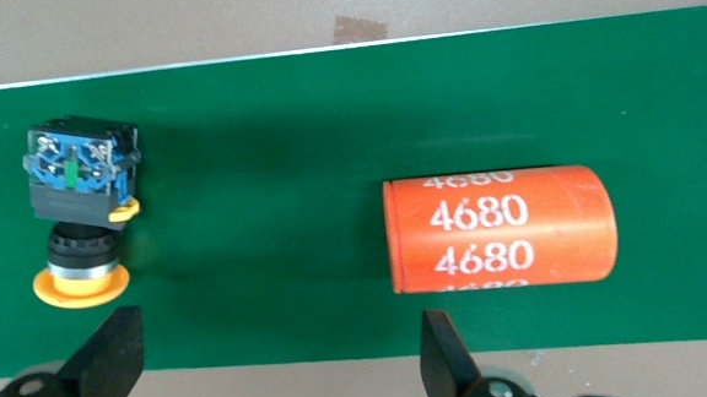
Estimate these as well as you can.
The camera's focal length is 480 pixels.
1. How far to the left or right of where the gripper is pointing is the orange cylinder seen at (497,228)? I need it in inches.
right: 3.1 inches
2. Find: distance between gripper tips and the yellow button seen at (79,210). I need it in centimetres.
10.1 centimetres
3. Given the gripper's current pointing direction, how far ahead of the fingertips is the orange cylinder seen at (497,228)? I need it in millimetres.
15 millimetres
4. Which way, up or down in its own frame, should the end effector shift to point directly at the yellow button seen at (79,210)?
up
